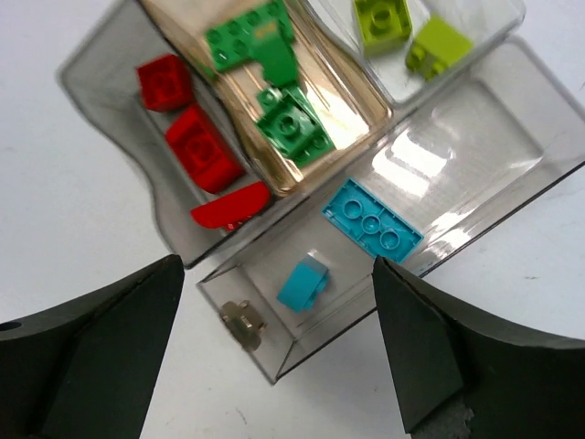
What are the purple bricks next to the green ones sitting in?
The bricks next to the green ones are red, not purple, and they sit in a clear grey plastic bin.

Between the flat cyan plate at (371, 220) and the small cyan brick at (303, 282), what's the distance? (in cm)
6.3 cm.

Give me the width of the small cyan brick at (303, 282), please. (in cm)
2.4 cm.

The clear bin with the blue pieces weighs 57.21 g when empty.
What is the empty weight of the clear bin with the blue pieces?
The clear bin with the blue pieces weighs 57.21 g when empty.

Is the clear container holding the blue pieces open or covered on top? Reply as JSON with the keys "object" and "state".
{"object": "clear container with blue pieces", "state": "open"}

Give me the longest visible dimension of the small cyan brick at (303, 282). (in cm)
3.9 cm.

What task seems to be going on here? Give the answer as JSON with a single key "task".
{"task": "sorting toy bricks into containers by colour"}

